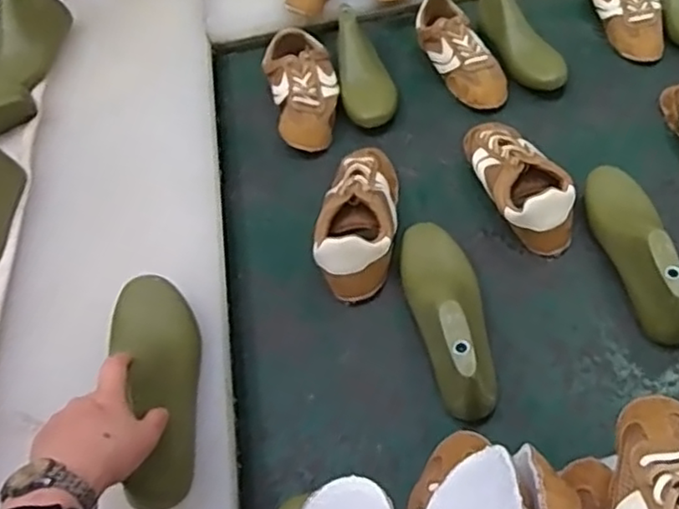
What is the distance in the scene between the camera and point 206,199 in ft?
2.863

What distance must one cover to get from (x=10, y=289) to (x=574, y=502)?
0.658m

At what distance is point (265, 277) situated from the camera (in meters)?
0.801

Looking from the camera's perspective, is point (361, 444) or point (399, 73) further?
point (399, 73)

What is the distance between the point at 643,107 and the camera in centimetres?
85.6

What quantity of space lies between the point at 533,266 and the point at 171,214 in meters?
0.454

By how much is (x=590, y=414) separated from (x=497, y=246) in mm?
245

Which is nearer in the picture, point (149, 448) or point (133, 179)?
point (149, 448)

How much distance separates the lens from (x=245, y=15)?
1.131 meters

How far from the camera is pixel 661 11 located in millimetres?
933

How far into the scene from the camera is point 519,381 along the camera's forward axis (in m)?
0.646

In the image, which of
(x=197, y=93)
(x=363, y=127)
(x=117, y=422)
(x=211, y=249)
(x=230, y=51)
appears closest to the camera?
(x=117, y=422)

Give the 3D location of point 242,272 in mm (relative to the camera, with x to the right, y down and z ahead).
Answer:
(-110, 22, 810)

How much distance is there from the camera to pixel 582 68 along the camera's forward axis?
928 mm

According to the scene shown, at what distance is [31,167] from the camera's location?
0.941 m

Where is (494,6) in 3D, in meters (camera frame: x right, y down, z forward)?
(0.245, -0.391, 0.986)

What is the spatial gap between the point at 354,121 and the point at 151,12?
46.8 cm

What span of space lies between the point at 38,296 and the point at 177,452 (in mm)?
296

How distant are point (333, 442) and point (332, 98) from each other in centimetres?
52.2

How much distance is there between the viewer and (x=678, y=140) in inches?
31.49

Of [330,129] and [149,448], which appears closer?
[149,448]

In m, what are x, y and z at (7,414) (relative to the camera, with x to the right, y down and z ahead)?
(-0.311, 0.155, 0.697)

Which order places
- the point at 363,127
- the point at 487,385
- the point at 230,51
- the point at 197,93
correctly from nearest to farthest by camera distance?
the point at 487,385 → the point at 363,127 → the point at 197,93 → the point at 230,51
